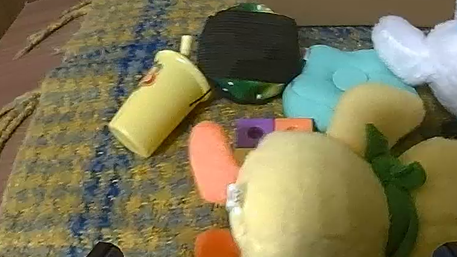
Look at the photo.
To place the yellow toy cup at the yellow plush duck, would a person move it down or up in the picture? Answer: down
Which horizontal direction in the frame leads the yellow plush duck to the yellow toy cup? Answer: left
Taking the teal plush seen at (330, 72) as reference, does the yellow toy cup lie to the right or left of it in the picture? Answer: left
